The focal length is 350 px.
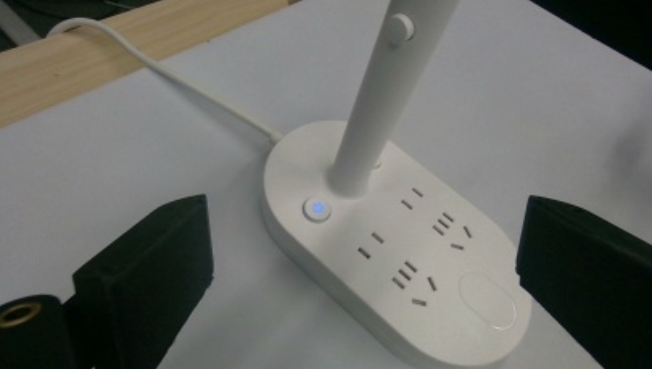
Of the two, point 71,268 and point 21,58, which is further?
point 21,58

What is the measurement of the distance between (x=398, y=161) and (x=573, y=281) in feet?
0.526

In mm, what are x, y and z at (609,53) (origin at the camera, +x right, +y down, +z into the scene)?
(345, -159, 418)

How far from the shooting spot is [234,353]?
0.182 meters

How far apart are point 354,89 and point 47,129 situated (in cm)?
22.5

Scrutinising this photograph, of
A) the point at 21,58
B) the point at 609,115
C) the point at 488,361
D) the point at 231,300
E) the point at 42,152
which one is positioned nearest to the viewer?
the point at 488,361

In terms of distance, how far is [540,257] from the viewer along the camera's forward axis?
84 millimetres

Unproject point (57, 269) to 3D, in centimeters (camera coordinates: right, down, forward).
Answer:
(-14.5, 4.6, 18.9)

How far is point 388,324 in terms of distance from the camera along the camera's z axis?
0.176 metres

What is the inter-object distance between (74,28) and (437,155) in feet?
1.086

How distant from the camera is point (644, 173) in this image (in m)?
0.318

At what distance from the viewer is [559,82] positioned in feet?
1.205

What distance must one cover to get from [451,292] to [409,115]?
0.532 feet

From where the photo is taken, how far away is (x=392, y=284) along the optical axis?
0.186 metres

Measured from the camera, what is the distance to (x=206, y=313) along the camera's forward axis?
190 mm

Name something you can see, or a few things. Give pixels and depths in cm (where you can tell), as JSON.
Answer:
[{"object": "white cable", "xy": [150, 62]}, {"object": "white stem", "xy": [377, 115], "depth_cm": 15.3}]

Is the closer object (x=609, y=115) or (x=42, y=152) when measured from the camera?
(x=42, y=152)

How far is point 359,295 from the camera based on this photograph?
0.592 feet
